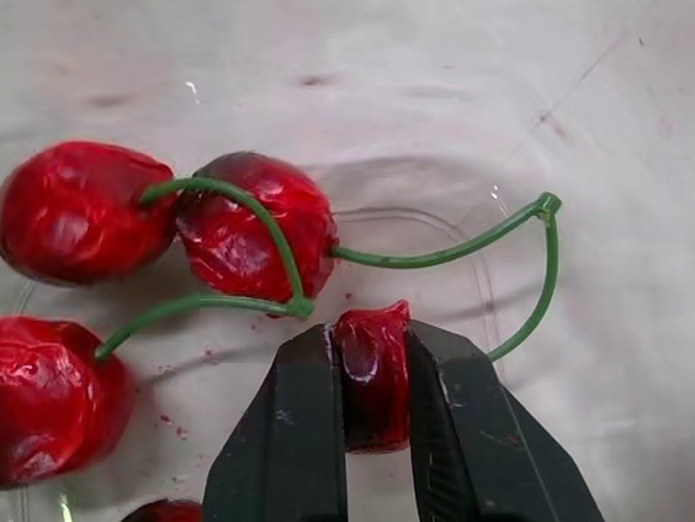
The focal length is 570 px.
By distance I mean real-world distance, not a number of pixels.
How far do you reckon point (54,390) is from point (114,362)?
1.4 cm.
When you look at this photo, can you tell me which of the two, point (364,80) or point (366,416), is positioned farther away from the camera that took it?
Point (364,80).
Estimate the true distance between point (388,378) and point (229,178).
4.5 cm.
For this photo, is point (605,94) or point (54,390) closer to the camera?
Point (54,390).
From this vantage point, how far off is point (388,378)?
9.6 cm.
